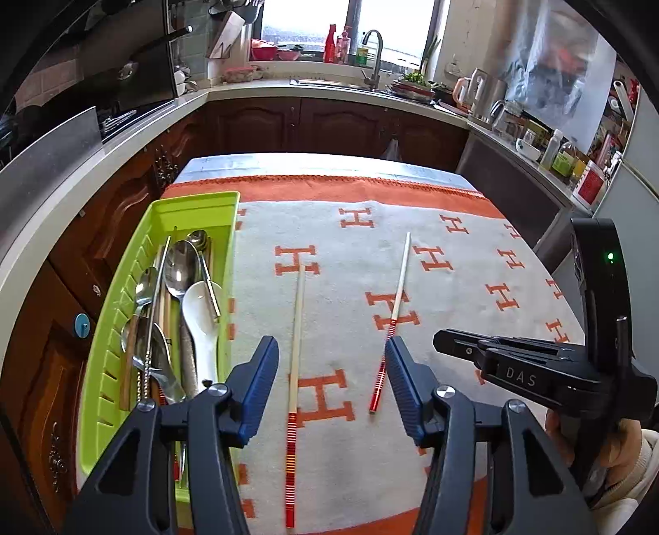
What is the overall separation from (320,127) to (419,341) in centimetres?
89.4

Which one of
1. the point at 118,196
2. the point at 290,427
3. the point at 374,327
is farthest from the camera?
the point at 118,196

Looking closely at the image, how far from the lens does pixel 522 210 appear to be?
2.160 ft

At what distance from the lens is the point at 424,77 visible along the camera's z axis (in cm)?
113.6

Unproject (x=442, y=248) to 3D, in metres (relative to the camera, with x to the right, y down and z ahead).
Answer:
(0.159, -0.043, 0.324)

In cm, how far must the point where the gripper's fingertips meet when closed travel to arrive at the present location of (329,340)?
8.6

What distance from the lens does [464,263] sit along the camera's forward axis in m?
0.312

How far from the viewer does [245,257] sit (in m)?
0.267

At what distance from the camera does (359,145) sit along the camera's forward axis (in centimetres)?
91.7

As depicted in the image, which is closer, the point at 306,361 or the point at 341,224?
the point at 306,361

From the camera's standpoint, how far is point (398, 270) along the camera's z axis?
28.3 cm

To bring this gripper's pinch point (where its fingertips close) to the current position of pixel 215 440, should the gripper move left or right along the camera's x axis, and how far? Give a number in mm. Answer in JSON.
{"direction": "left", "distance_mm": 31}

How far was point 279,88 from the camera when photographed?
69.8cm

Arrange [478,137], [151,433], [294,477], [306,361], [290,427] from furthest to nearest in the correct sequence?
1. [478,137]
2. [306,361]
3. [290,427]
4. [294,477]
5. [151,433]

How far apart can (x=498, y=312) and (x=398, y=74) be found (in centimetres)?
152.4

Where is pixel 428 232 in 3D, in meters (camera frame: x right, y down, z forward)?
(0.147, -0.069, 0.345)

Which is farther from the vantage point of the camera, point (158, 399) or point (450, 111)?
point (450, 111)

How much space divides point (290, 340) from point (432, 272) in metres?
0.186

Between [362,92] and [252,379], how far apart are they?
3.326 ft

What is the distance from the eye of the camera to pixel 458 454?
0.048 m

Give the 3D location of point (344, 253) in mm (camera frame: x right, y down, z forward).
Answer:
(19, -30, 290)

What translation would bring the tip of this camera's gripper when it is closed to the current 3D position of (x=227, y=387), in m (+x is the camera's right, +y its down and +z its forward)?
(-0.035, 0.003, -0.053)

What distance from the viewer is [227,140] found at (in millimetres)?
817

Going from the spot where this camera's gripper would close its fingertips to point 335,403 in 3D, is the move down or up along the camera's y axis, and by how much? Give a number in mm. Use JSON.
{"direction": "down", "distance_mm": 60}

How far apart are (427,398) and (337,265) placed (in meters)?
0.210

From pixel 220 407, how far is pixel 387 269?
0.793 ft

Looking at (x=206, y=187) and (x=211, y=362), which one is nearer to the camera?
(x=211, y=362)
